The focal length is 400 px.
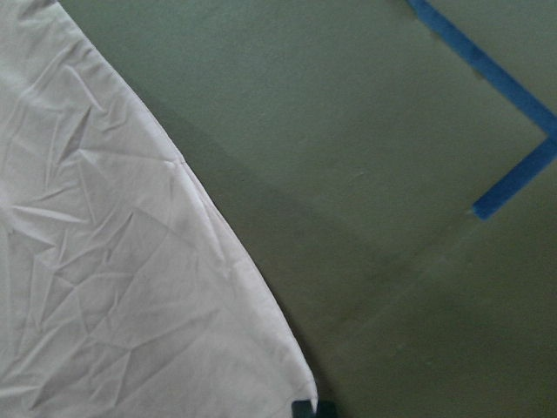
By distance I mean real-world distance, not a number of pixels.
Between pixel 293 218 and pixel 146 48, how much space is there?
0.143 m

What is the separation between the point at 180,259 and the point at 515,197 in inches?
7.10

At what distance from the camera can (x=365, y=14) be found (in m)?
0.232

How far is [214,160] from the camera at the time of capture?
0.772 feet

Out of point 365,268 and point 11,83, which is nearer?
point 365,268

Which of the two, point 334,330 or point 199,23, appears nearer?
point 334,330

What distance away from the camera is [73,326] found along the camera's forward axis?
0.234 meters

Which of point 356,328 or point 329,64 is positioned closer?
point 356,328

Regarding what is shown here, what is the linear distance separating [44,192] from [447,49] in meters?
0.252

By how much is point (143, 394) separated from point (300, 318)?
0.321 ft

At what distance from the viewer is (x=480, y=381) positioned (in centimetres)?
19.6

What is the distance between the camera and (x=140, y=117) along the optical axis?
9.58 inches

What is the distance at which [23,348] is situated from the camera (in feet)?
0.778

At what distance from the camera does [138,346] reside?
226 millimetres

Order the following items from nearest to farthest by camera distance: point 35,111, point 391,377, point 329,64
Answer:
point 391,377, point 329,64, point 35,111

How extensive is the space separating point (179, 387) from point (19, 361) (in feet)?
0.332

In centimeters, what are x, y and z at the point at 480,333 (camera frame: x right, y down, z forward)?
(9.9, 6.2, 19.9)

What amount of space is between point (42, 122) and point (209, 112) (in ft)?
0.364

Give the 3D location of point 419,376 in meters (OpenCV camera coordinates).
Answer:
(0.069, 0.084, 0.200)

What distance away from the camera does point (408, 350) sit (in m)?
0.203

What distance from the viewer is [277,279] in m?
0.219

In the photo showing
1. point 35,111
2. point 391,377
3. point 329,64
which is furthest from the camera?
point 35,111

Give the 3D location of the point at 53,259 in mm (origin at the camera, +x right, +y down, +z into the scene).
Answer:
(-136, 31, 242)
